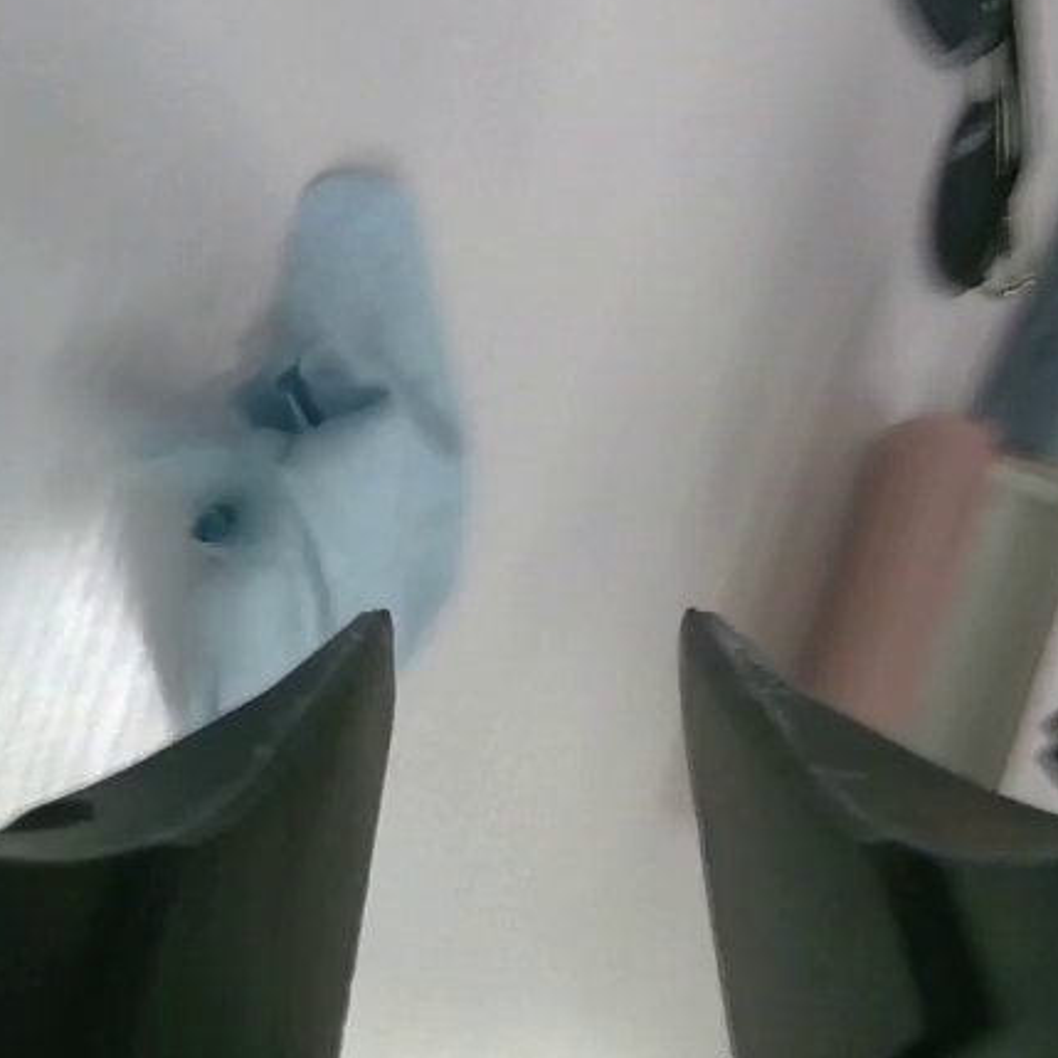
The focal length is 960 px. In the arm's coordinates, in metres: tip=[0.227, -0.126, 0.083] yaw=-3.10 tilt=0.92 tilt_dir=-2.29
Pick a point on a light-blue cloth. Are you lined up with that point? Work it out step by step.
Light-blue cloth: at (331, 499)
Spot straight below the gripper: (307, 538)
Offset right in the picture ≈ 0.007 m
Offset up in the picture ≈ 0.007 m
Picture right, in the arm's axes = (cos(yaw), sin(yaw)) = (cos(-3.10), sin(-3.10)) = (-0.999, -0.042)
Picture up, in the arm's axes = (-sin(yaw), cos(yaw)) = (0.042, -0.999)
Move = offset right · picture right + offset up · picture up = 0.007 · (-0.999, -0.042) + 0.007 · (0.042, -0.999) = (-0.007, -0.007) m
Goal = tip + move = (0.227, -0.126) + (-0.007, -0.007) = (0.220, -0.133) m
Distance to move = √((-0.007)² + (-0.007)²) = 0.010 m
Lined up (within 0.02 m)? 0.010 < 0.02, so yes
